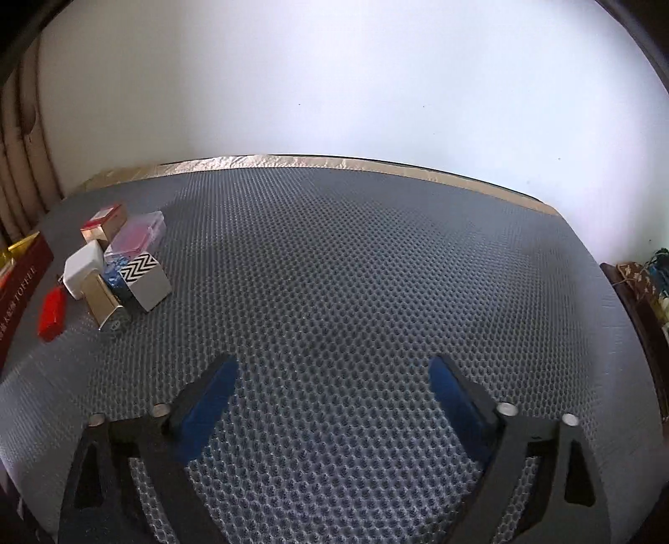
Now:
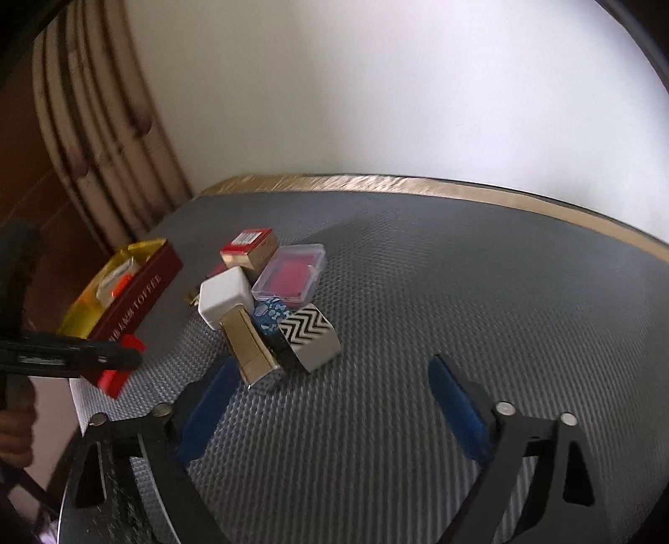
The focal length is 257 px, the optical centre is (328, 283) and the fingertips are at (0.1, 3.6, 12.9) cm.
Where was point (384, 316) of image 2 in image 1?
[209, 261]
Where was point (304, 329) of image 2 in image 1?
[137, 269]
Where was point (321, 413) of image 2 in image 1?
[157, 343]
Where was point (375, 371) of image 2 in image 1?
[198, 300]
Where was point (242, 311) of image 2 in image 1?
[97, 275]
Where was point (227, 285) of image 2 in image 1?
[85, 256]
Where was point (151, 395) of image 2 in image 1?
[33, 372]
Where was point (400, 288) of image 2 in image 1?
[226, 238]
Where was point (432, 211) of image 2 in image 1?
[264, 179]
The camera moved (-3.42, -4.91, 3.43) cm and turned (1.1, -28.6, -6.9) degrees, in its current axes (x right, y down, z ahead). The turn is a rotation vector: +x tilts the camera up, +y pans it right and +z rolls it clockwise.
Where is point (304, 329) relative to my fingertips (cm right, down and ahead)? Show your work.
Match in image 1: (137, 269)
Lens distortion: too large to triangulate
Depth by eye ~ 16.9 cm
Right of the camera = (x - centre x) * depth / focal length = (304 - 328) * 16.9 / 257 = -1.6 cm
Down from the camera = (y - centre y) * depth / focal length = (329 - 283) * 16.9 / 257 = 3.0 cm
Offset = (right, down, depth) - fingertips = (-1.6, 3.0, 16.9) - (0.1, 3.6, 12.9) = (-1.7, -0.6, 4.0) cm
Between the fingers? no
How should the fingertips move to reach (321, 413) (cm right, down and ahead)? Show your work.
Match in image 1: (157, 343)
Lens distortion: too large to triangulate
Depth by eye ~ 15.0 cm
Right of the camera ~ -0.5 cm
Down from the camera ~ 8.3 cm
Offset = (right, down, depth) - fingertips = (-0.5, 8.3, 15.0) - (0.1, 3.6, 12.9) = (-0.6, 4.7, 2.1) cm
Between the fingers? no
